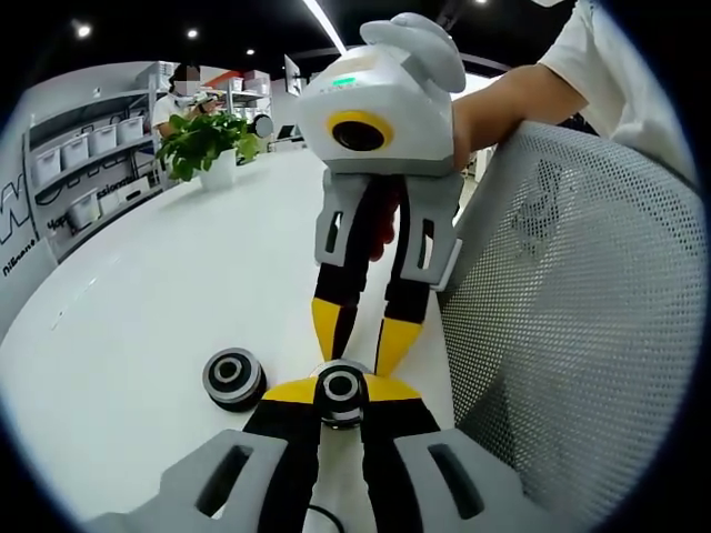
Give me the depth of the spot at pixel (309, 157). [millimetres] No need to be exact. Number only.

1100

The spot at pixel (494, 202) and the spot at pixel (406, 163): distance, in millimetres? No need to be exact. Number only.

135

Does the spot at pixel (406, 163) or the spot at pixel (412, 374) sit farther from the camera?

spot at pixel (412, 374)

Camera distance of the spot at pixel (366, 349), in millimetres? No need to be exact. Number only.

165

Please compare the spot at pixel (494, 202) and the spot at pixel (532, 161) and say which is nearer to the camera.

spot at pixel (532, 161)

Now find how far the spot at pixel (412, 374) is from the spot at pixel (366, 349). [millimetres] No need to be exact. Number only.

39

